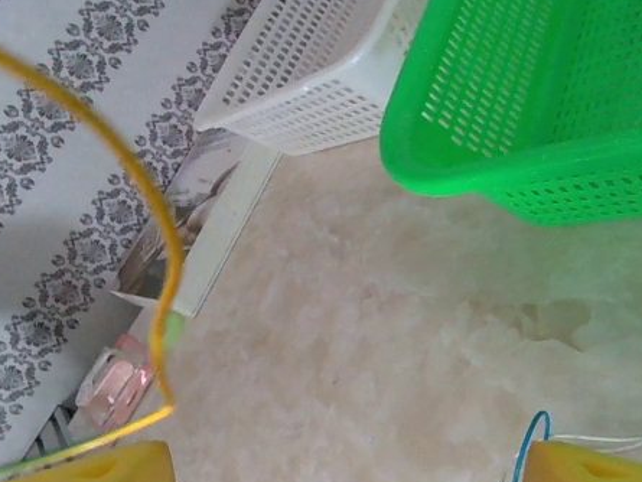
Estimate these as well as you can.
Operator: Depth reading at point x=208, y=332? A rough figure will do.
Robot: 21 inches
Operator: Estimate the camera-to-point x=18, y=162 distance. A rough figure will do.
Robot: 26 inches
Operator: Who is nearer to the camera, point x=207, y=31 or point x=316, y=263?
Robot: point x=316, y=263
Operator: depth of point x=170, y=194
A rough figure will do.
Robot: 28 inches
